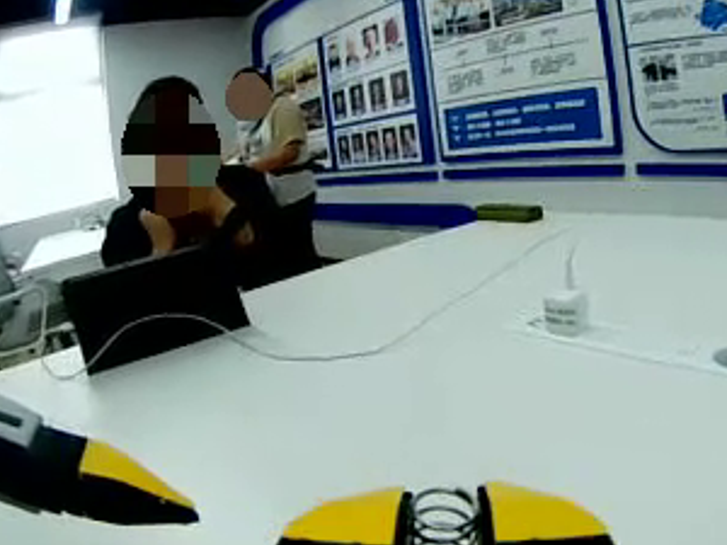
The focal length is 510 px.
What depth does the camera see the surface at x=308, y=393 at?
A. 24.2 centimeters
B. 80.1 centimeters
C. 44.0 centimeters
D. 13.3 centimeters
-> C. 44.0 centimeters
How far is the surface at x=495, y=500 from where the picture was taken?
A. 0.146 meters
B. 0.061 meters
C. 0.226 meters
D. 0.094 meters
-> D. 0.094 meters
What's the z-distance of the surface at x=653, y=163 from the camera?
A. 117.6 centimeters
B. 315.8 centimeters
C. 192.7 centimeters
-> C. 192.7 centimeters
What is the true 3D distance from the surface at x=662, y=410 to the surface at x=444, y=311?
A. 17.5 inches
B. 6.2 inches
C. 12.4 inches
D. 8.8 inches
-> C. 12.4 inches
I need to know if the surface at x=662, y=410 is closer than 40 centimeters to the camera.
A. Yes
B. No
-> A. Yes
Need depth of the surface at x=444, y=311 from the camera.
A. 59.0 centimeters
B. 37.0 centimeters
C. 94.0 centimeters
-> A. 59.0 centimeters
